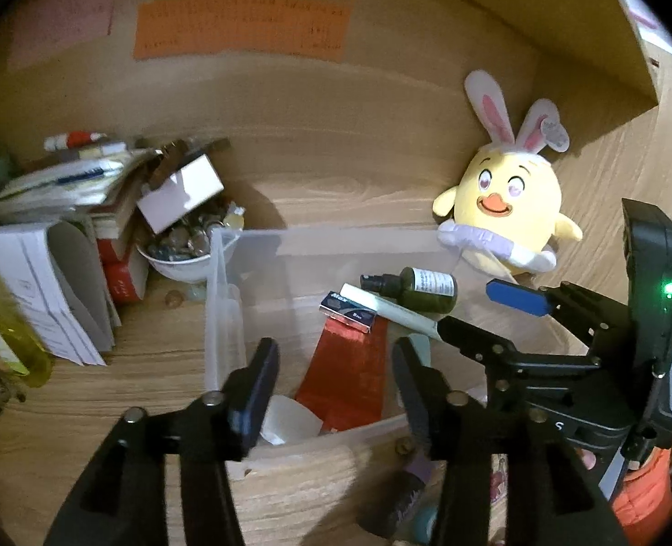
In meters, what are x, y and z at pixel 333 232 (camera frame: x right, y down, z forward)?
(-0.002, -0.033, 0.228)

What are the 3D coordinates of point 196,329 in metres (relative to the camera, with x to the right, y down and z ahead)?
(-0.121, 0.049, 0.220)

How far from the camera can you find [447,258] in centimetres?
29.5

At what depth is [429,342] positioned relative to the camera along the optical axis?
0.25 m

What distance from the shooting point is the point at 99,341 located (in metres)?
0.16

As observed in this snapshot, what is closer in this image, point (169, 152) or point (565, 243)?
point (169, 152)

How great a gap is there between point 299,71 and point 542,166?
30.6 cm

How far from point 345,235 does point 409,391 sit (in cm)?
16.0

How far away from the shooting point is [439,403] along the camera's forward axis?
75mm

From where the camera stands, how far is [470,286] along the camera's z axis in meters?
0.29

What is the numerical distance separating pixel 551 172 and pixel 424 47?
0.728 ft

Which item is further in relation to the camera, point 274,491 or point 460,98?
point 460,98

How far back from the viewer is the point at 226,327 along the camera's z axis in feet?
0.57

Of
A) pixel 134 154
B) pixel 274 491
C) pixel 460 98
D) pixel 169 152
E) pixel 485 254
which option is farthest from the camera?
pixel 460 98

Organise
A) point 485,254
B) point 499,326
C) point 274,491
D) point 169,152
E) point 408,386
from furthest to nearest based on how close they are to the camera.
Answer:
point 485,254 > point 499,326 > point 169,152 > point 274,491 > point 408,386

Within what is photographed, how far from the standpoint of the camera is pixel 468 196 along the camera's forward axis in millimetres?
333

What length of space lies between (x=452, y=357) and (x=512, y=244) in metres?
0.15

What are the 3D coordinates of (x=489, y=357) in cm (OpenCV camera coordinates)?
(8.4, 4.6, 13.2)

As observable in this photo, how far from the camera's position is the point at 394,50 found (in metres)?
0.23

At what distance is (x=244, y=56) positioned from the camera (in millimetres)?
196

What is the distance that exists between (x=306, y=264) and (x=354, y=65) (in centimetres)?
21.6

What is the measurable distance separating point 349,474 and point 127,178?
0.28m

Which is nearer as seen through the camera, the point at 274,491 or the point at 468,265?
the point at 274,491
